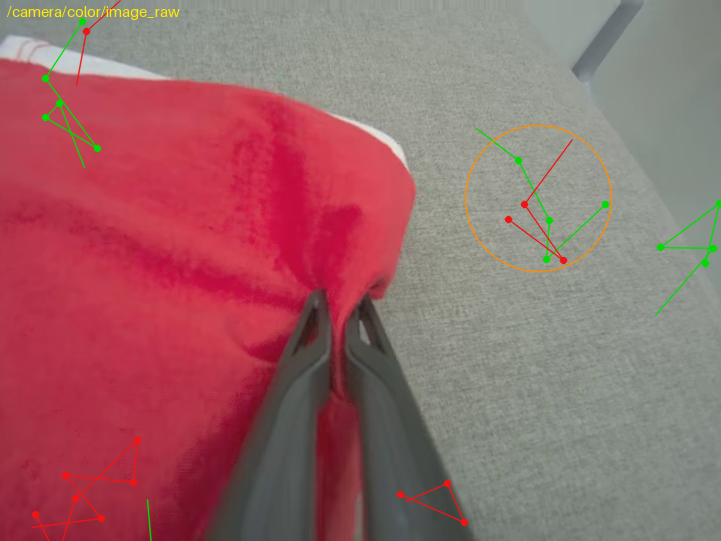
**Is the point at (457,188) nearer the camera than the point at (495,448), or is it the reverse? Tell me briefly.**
It looks like the point at (495,448) is nearer.

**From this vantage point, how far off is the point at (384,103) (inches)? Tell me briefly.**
It's 7.3 inches away.

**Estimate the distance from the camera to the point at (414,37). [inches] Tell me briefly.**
That's 8.8 inches.

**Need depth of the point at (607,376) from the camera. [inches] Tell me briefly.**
Depth: 6.0 inches.

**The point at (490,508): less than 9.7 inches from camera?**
yep

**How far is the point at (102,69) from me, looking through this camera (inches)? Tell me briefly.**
The camera is 5.5 inches from the point at (102,69).

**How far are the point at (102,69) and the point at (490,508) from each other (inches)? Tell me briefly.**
Somewhere around 8.5 inches.

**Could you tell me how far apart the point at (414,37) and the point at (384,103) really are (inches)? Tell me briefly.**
About 2.7 inches, straight-line.

